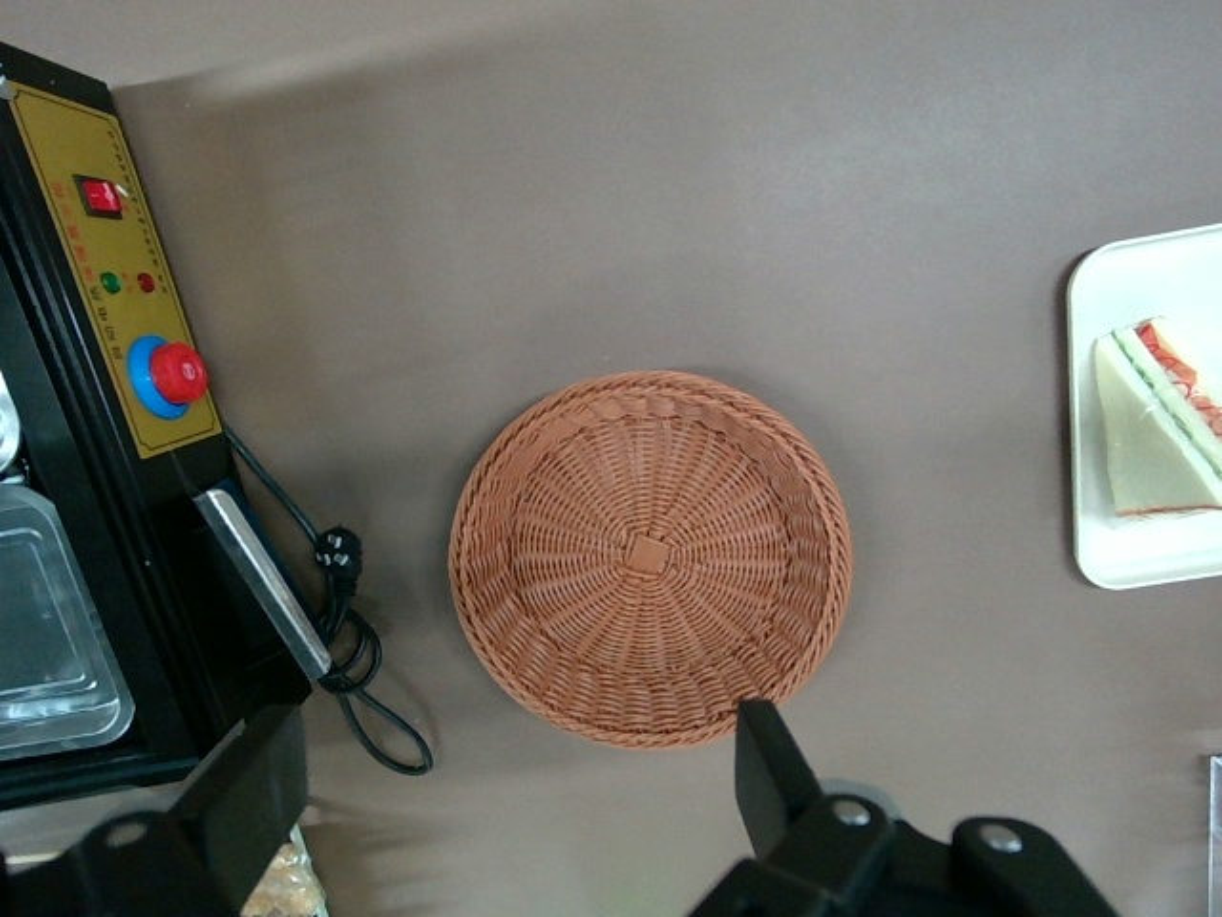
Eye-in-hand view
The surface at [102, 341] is 11.1 centimetres above the work surface.
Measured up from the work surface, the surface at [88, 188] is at 7.1 centimetres.
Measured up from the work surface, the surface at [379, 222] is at 0.0 centimetres.
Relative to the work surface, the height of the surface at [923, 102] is 0.0 centimetres.
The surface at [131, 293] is 6.7 centimetres above the work surface.
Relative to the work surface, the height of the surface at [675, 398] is 4.5 centimetres.
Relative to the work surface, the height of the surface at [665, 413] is 2.1 centimetres.
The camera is 56.3 centimetres above the work surface.
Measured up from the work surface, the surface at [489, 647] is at 5.3 centimetres.
